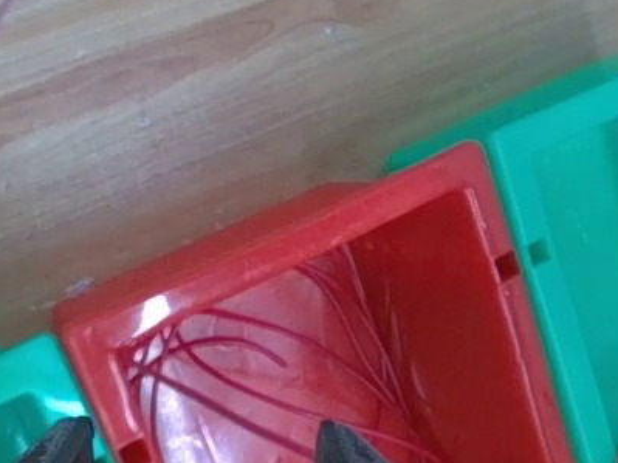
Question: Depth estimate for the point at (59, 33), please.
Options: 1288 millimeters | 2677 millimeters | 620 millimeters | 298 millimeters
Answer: 298 millimeters

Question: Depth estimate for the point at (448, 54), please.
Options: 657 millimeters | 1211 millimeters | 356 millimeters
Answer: 356 millimeters

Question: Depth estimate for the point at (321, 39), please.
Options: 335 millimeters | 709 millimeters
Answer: 335 millimeters

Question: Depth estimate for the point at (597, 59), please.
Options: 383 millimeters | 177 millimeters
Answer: 383 millimeters

